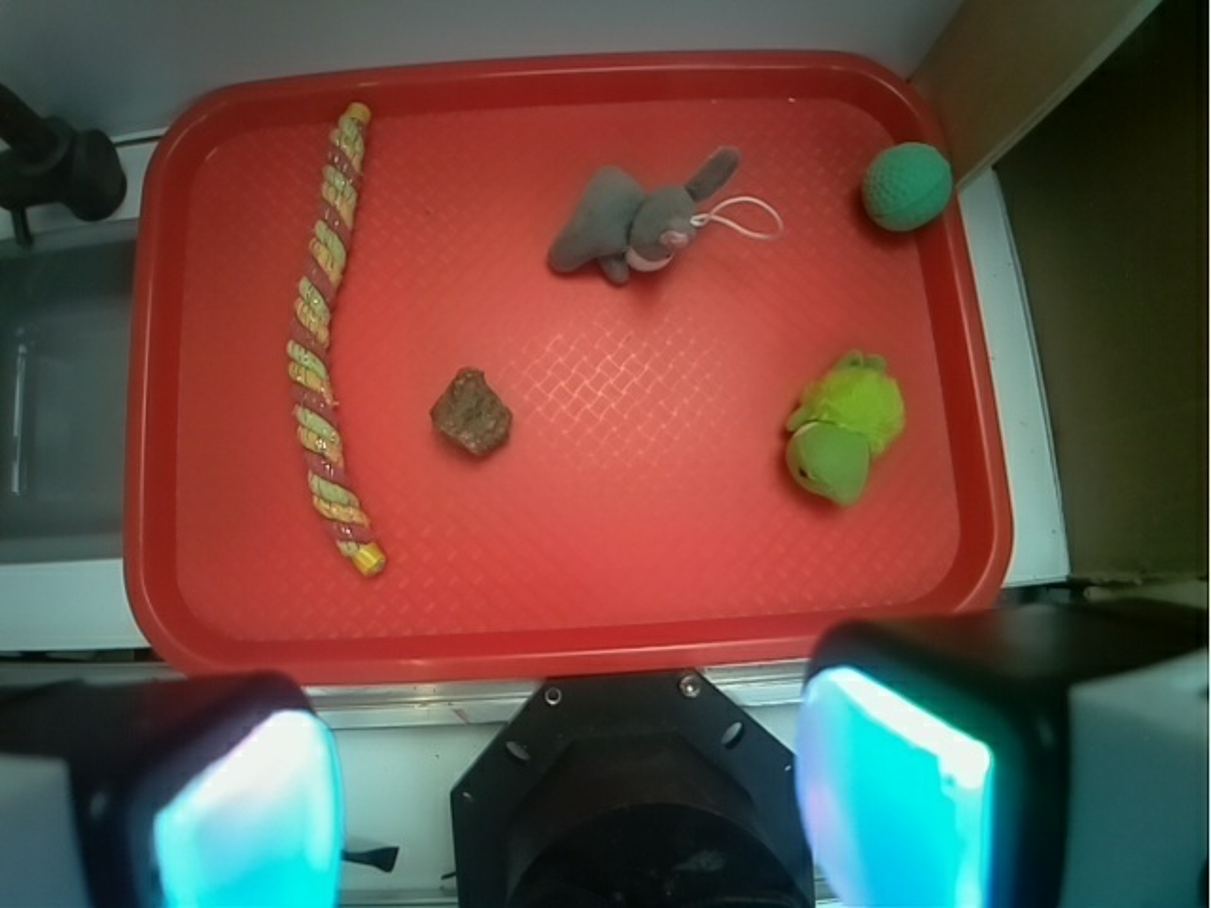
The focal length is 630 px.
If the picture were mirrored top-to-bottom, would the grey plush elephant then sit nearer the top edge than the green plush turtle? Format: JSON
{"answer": "no"}
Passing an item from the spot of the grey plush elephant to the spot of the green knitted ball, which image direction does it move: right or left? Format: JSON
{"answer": "right"}
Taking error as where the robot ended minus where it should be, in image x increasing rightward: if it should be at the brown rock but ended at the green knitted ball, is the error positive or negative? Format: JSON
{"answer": "positive"}
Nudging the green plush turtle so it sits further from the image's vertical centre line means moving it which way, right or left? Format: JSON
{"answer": "right"}
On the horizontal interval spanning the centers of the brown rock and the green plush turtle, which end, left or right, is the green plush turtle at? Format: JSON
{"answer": "right"}
